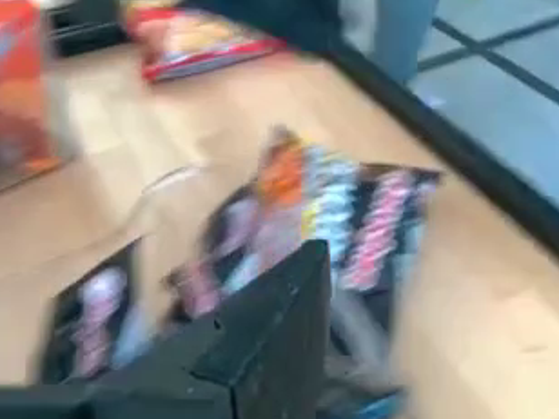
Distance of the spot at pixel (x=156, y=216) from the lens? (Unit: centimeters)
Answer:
Roughly 41.6 centimeters from the viewpoint.
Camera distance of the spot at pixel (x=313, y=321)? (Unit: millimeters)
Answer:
Estimated at 91 millimeters.
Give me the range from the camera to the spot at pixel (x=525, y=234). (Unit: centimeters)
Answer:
35.6 centimeters or so.
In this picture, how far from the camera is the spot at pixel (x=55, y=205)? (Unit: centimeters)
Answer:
43.6 centimeters or so.
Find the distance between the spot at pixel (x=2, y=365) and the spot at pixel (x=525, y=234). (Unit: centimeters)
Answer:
About 30.5 centimeters, straight-line.
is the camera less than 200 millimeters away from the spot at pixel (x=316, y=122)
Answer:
No
